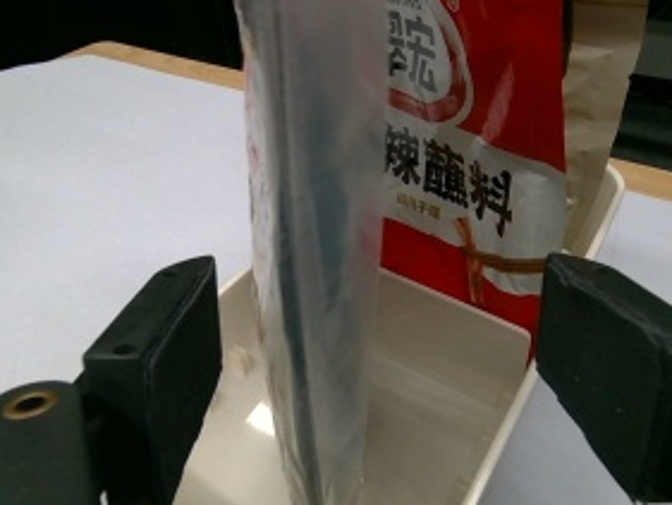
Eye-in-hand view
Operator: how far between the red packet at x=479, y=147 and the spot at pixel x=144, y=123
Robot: About 15.5 inches.
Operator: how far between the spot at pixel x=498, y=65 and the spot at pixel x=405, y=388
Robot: About 6.2 inches.
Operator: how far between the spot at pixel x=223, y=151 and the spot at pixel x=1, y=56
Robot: About 36.6 inches.
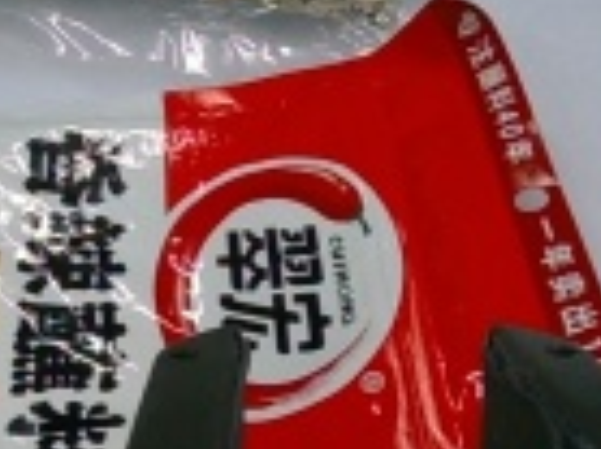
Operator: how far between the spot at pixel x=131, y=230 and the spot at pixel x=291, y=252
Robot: About 1.7 inches.
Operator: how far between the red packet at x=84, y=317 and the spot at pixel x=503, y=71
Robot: About 5.1 inches.
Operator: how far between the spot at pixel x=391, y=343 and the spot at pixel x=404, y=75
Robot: About 3.7 inches.
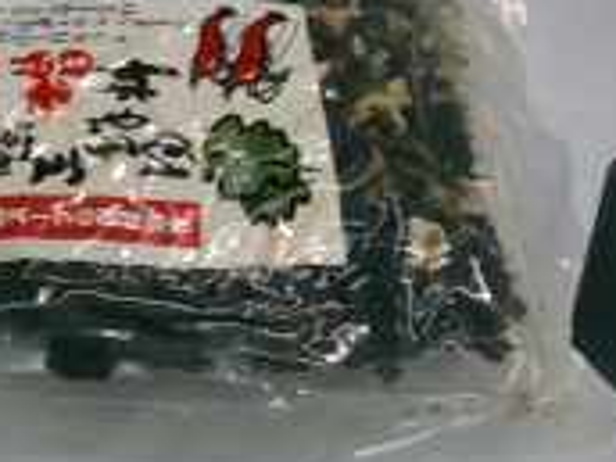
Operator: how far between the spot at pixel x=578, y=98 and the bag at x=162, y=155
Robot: About 6.3 inches.
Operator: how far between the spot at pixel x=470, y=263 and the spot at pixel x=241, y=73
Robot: About 3.2 inches.
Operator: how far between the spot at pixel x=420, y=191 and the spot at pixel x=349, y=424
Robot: About 2.5 inches.
